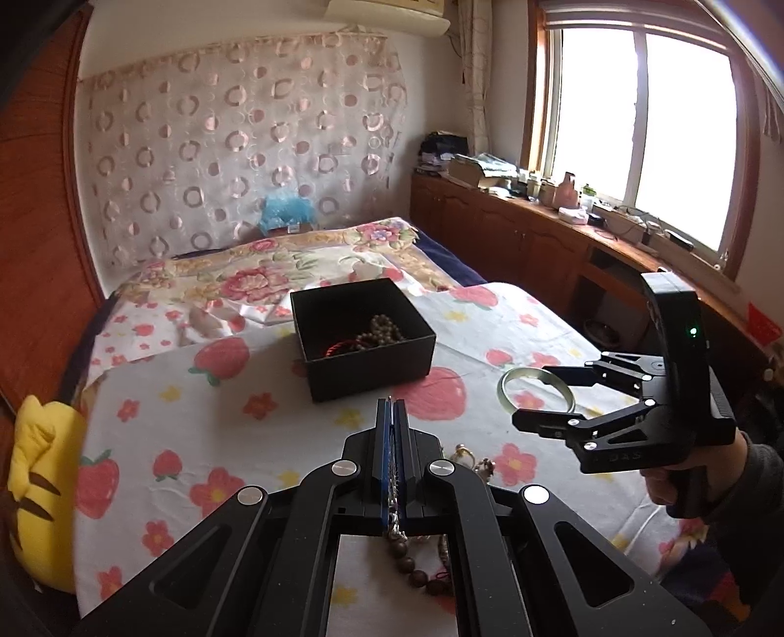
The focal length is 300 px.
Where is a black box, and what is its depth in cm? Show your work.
Position in the image: (330, 315)
Endpoints: (300, 348), (424, 320)
Size in pixels = sqrt((424 - 300)**2 + (348 - 320)**2) = 127 px
True size ~ 14.7 cm
Depth = focal length * true size / size in pixels = 300 * 14.7 / 127 = 34.7 cm
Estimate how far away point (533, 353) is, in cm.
36.6
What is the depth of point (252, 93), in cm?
128.9
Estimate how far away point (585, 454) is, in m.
0.135
